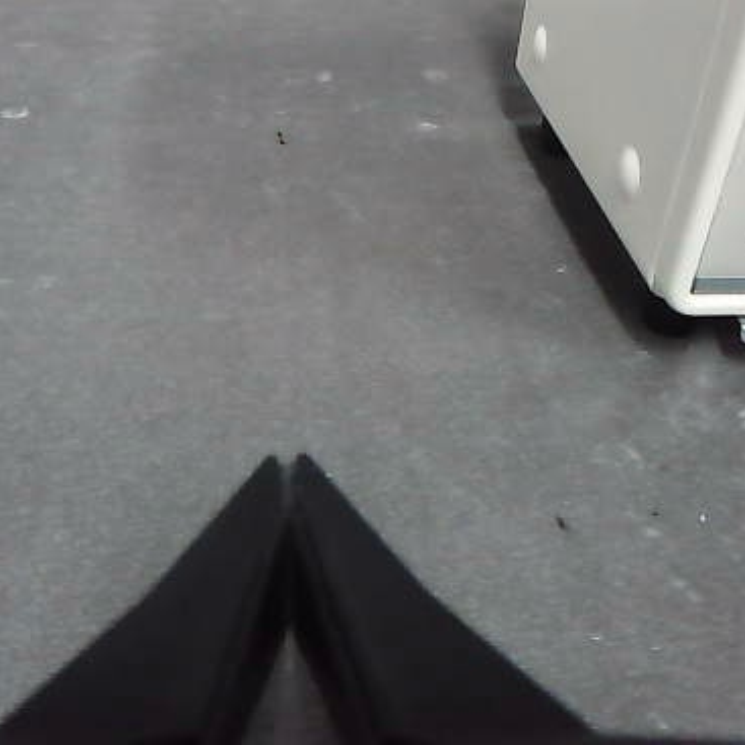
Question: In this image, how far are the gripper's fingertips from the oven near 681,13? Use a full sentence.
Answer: Right now, the oven near 681,13 is 233mm from the gripper tips.

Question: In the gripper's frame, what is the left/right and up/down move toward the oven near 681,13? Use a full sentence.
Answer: In the end effector's frame, pointing the fingers straight at the oven near 681,13 calls for a shift of 122mm right and 42mm up.

